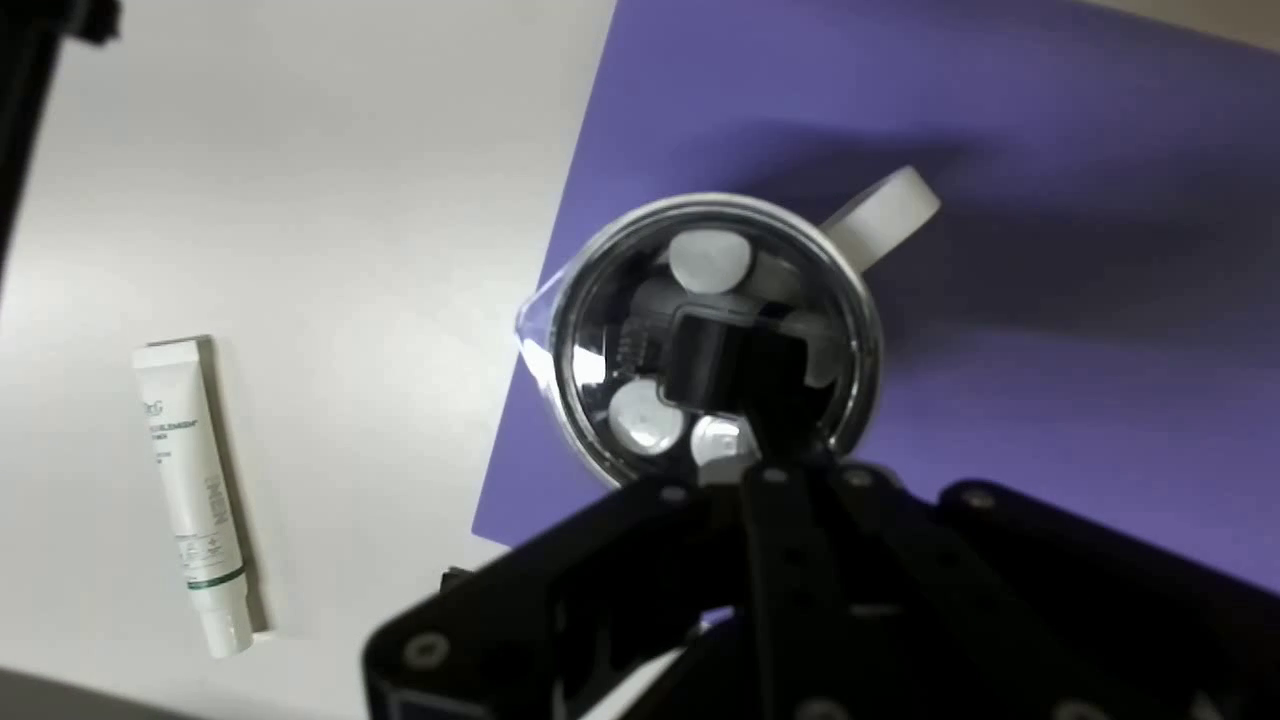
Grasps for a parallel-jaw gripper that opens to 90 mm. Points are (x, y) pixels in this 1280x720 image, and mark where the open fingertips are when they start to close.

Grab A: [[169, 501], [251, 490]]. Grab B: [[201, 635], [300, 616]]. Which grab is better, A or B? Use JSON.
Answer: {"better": "A", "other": "off_balance"}

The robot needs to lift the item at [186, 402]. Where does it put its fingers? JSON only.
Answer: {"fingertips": [[136, 463], [266, 457]]}

